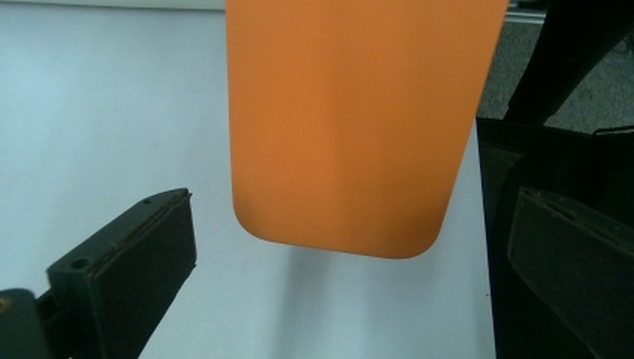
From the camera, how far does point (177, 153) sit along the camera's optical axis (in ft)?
0.675

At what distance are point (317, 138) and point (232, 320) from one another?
0.121 m

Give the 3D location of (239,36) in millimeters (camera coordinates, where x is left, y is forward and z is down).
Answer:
(20, 85, -38)

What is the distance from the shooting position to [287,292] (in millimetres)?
172

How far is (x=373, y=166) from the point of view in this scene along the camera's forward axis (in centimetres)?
9.6

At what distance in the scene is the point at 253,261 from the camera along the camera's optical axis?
0.588 ft

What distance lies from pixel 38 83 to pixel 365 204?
0.853 feet

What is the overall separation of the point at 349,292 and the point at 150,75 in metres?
0.199

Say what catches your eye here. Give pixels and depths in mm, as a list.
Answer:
- orange case [352, 118]: 91 mm

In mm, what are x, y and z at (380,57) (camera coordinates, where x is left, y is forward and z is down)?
(-16, 83, -31)

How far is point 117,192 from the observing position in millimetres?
196

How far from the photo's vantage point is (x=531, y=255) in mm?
80

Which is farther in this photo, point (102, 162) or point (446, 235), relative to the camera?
point (102, 162)

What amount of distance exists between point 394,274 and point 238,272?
0.277ft

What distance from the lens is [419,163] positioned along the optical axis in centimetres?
9.4

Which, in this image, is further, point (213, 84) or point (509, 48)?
point (509, 48)

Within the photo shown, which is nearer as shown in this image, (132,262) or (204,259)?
(132,262)

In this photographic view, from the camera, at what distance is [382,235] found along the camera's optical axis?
0.106m
